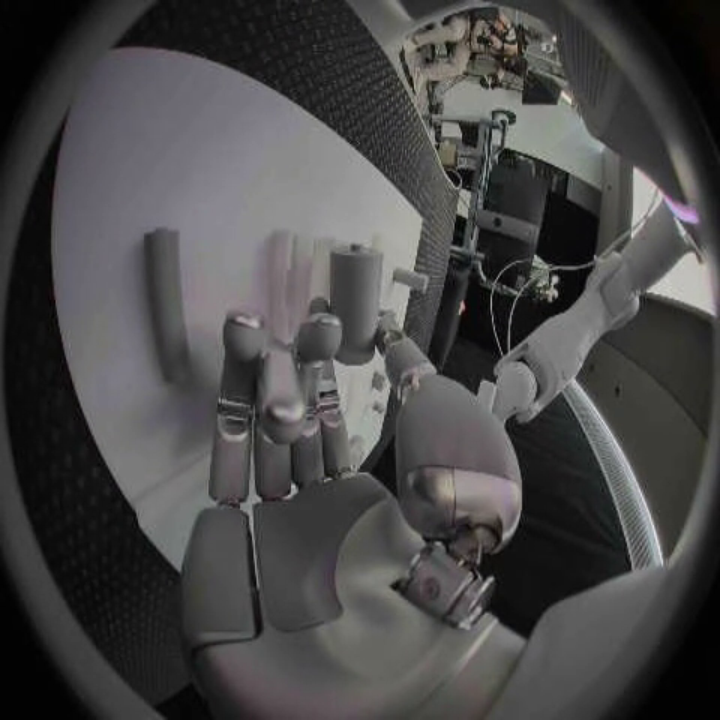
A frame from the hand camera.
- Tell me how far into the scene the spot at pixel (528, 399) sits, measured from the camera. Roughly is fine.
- about 29 cm
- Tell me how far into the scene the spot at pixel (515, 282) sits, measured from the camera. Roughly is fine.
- about 92 cm
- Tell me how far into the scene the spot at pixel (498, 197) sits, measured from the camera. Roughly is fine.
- about 76 cm
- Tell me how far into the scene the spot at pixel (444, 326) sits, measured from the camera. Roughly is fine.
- about 139 cm
